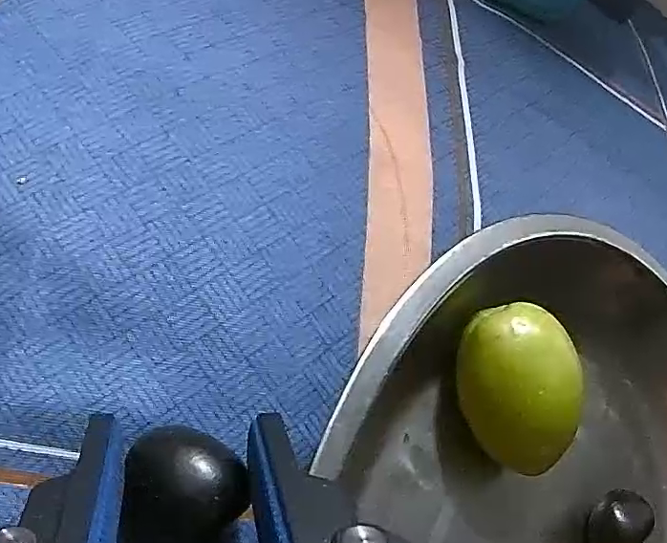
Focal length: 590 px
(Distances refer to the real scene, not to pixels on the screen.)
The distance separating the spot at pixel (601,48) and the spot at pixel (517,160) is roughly 0.167 metres.
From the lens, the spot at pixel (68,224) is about 0.138 metres away.
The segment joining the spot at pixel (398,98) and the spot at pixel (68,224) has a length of 0.129 metres.
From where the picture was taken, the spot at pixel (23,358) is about 0.122 metres away.
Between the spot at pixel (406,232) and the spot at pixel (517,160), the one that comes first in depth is the spot at pixel (406,232).
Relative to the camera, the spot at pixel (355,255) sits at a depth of 0.178 metres.
